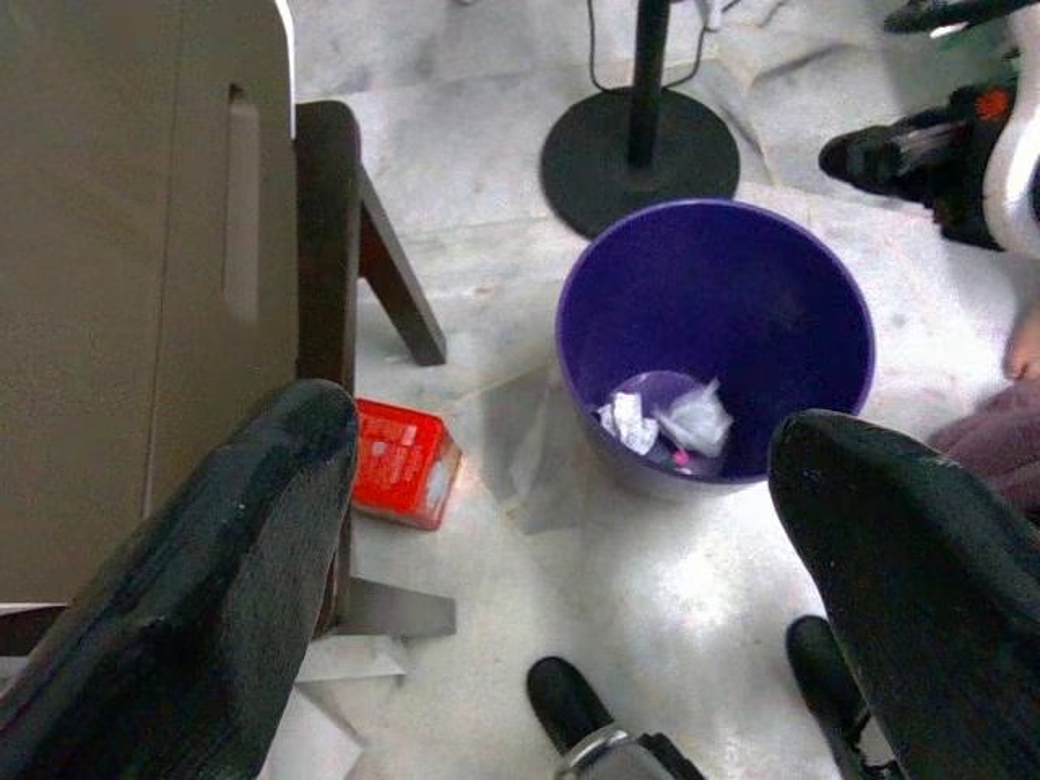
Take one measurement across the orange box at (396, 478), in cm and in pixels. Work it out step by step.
Physical span: about 11.9 cm
Edge pixels: (388, 519), (412, 410)
Span in the image = sqrt((412 - 388)^2 + (519 - 410)^2) = 112 px
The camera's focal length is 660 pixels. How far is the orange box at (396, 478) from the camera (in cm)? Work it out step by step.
Distance = focal length * physical span / span in the image = 660 * 11.9 / 112 = 70.1 cm
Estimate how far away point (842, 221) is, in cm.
90.5
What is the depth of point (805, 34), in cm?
101.7
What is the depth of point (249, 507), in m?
0.065
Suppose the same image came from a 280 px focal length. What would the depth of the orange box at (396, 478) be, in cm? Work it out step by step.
Distance = focal length * physical span / span in the image = 280 * 11.9 / 112 = 29.8 cm
